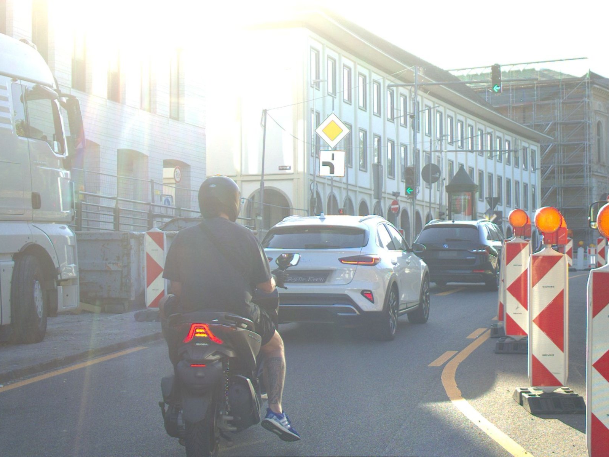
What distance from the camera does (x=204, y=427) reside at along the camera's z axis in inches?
284

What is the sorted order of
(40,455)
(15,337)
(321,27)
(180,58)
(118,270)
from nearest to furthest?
(40,455), (15,337), (118,270), (180,58), (321,27)

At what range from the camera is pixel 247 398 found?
7.31 m

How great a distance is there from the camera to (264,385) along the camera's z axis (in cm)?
812

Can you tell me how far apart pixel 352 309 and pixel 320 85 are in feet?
150

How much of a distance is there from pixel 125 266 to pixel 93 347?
23.3 ft

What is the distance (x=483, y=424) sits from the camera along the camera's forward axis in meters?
9.66

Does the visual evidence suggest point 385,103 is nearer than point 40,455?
No

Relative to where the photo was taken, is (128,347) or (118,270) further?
(118,270)

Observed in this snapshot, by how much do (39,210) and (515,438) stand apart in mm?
7392

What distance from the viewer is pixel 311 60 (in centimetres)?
5949

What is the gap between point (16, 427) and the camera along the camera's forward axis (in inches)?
363

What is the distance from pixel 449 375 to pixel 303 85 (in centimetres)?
4828

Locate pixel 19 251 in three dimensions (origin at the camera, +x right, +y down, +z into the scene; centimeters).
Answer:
(-300, 24, 1378)

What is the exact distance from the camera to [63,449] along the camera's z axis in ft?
27.6

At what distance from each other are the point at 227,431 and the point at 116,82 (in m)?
33.6

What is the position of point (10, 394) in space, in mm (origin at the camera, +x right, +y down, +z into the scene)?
(-2422, 1355, 10786)

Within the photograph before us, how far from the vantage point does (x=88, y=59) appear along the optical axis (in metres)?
39.2

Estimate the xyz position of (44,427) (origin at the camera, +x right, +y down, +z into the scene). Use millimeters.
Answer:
(-1834, 1390, 9229)

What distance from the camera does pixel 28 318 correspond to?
13945 millimetres

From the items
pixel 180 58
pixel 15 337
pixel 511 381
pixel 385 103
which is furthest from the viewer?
pixel 385 103

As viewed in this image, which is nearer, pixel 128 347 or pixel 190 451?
pixel 190 451

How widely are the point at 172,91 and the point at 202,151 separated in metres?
3.13
